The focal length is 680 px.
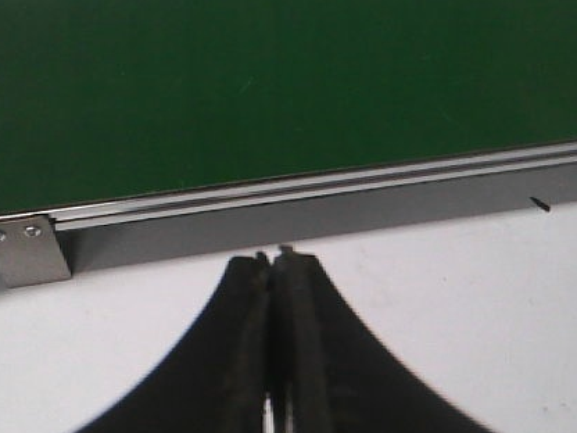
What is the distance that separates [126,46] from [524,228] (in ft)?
0.835

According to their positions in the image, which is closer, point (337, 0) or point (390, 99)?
point (390, 99)

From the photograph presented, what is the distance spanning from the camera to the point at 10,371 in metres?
0.349

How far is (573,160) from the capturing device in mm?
374

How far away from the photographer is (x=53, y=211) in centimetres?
31.8

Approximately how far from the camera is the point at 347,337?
0.090 meters

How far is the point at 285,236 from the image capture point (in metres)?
0.399

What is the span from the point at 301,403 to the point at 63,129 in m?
0.293

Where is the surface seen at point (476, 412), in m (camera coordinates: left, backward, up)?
(-0.095, -0.361, -0.098)

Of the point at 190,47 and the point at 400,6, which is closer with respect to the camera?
the point at 190,47

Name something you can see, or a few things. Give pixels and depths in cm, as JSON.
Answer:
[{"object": "green conveyor belt", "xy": [271, 78], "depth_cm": 36.5}]

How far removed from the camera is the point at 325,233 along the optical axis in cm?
40.0

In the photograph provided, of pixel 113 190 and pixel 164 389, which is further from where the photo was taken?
pixel 113 190

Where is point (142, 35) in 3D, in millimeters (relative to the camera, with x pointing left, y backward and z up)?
(82, -373, 102)

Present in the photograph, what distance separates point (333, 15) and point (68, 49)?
15.2 cm

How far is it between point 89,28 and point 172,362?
328 millimetres

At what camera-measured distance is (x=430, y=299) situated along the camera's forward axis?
1.266ft

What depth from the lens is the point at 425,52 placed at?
1.254 feet
